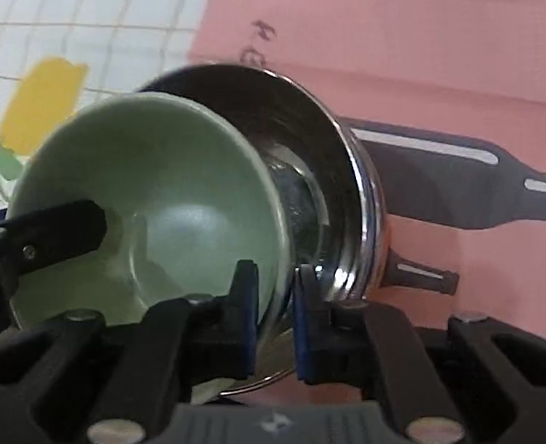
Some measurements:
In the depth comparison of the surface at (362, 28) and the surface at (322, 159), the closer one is the surface at (322, 159).
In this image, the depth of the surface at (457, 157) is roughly two hundred fifty-three millimetres.
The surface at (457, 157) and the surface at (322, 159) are ninety-five millimetres apart.
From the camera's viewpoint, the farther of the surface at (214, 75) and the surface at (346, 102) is the surface at (346, 102).
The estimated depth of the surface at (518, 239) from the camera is two hundred thirty-nine millimetres.
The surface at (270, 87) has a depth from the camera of one hundred ninety-three millimetres.
